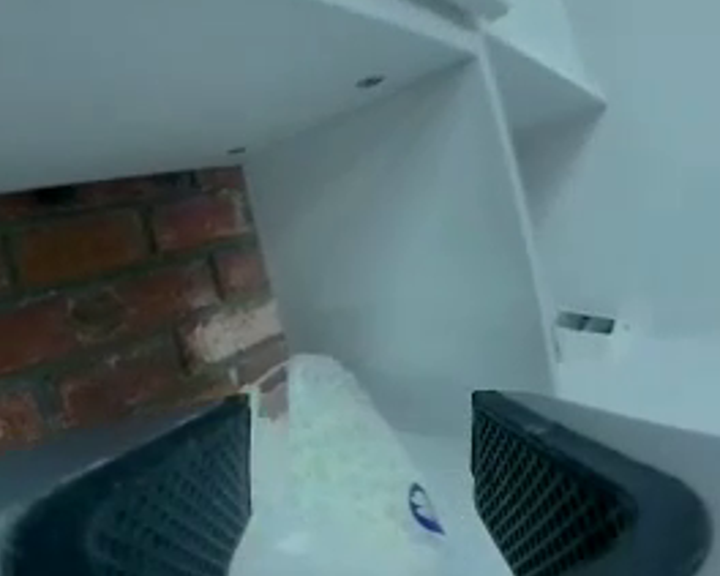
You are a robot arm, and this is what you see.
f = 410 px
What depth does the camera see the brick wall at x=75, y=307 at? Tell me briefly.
Roughly 31.1 cm.
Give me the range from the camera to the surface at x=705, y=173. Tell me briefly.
The surface at x=705, y=173 sits about 62.8 cm away.
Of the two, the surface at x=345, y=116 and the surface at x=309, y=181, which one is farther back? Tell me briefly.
The surface at x=309, y=181, I'd say.
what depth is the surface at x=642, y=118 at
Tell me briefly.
66.9 cm from the camera.
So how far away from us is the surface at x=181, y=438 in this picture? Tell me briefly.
That's 7.9 cm.
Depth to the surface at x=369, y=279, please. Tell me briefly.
Somewhere near 28.6 cm.
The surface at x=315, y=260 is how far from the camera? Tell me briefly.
I'd estimate 31.8 cm.
